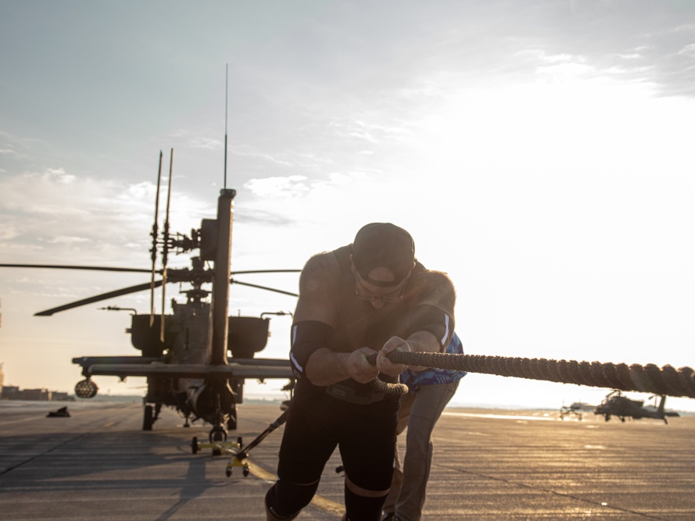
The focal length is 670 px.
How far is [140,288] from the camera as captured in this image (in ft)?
61.4

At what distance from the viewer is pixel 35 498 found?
7.46 m

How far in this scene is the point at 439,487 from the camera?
8687 millimetres

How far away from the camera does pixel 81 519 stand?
6.33m

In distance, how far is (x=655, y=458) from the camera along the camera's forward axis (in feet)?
47.6

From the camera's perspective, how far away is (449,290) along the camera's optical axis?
4.38 meters

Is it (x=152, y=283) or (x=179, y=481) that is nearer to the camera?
(x=179, y=481)

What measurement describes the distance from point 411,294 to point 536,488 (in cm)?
560

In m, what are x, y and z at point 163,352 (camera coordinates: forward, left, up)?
(19.76, 5.40, -2.72)

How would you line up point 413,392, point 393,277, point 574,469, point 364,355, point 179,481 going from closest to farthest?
point 364,355 < point 393,277 < point 413,392 < point 179,481 < point 574,469

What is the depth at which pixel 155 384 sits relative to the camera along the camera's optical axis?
20181mm

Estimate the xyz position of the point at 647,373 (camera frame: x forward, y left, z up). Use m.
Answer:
(1.71, -0.76, -0.29)

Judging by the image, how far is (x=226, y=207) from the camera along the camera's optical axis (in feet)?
51.0

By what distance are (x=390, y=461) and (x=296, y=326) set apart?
1.16m

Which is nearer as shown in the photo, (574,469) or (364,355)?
(364,355)

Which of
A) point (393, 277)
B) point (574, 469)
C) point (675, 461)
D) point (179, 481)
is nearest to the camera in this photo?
point (393, 277)

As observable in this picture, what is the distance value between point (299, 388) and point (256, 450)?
9765mm

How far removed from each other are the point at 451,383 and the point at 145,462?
23.7ft

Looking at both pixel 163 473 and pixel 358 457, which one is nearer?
pixel 358 457

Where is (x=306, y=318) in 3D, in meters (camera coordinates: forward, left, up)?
(4.02, 0.24, -0.35)

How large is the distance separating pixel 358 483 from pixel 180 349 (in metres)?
15.7

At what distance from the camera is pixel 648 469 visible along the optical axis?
1197 cm

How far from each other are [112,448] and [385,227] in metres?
12.2
